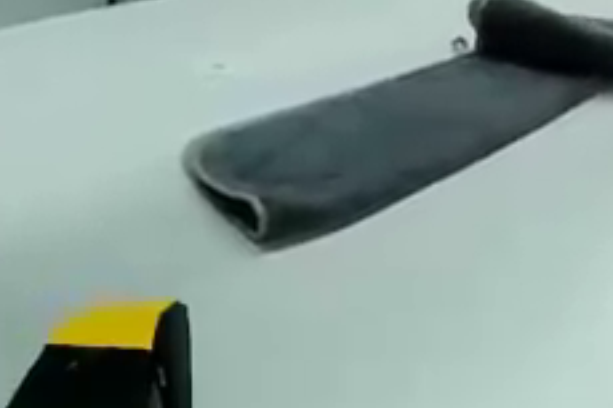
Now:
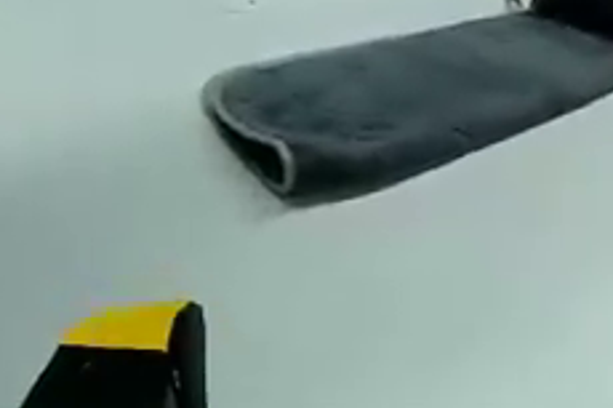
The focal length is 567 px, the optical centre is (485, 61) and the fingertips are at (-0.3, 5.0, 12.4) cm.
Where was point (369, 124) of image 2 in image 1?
[329, 174]
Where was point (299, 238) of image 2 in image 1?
[276, 276]
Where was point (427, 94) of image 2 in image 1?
[379, 142]
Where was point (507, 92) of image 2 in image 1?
[451, 133]
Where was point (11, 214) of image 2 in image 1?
[27, 275]
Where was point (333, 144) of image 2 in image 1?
[298, 195]
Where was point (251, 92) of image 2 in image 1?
[225, 152]
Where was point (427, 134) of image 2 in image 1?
[381, 179]
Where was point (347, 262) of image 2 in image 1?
[318, 292]
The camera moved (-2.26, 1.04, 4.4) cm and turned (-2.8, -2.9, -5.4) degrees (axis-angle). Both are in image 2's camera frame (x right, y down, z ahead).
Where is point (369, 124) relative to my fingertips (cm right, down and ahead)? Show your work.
In image 1: (329, 174)
Lens distortion: too large to triangulate
Estimated depth ≈ 32.2 cm
Right of the camera = (x - centre x) × depth / focal length = (369 - 485) × 32.2 / 567 = -6.6 cm
Down from the camera = (y - centre y) × depth / focal length = (124 - 61) × 32.2 / 567 = 3.6 cm
From the fingertips = (right, down, depth) - fingertips = (-6.6, 3.6, 32.2) - (-0.3, 5.0, 12.4) = (-6.3, -1.4, 19.8) cm
Would closing now pinch that exact spot? no
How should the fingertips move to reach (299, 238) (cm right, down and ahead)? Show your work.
In image 1: (276, 276)
Lens distortion: too large to triangulate
Estimated depth ≈ 23.2 cm
Right of the camera ≈ -8.2 cm
Down from the camera ≈ 7.8 cm
From the fingertips = (right, down, depth) - fingertips = (-8.2, 7.8, 23.2) - (-0.3, 5.0, 12.4) = (-7.9, 2.8, 10.8) cm
Would closing now pinch that exact spot? no
